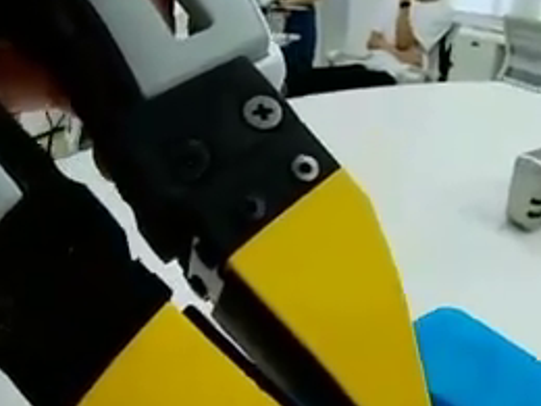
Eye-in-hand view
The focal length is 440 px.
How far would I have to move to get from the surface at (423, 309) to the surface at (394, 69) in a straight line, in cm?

~196.2cm.

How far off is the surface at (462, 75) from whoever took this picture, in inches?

~111.7in.

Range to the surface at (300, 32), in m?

~2.354m.

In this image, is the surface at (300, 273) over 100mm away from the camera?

No.

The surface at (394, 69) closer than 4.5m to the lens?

Yes.

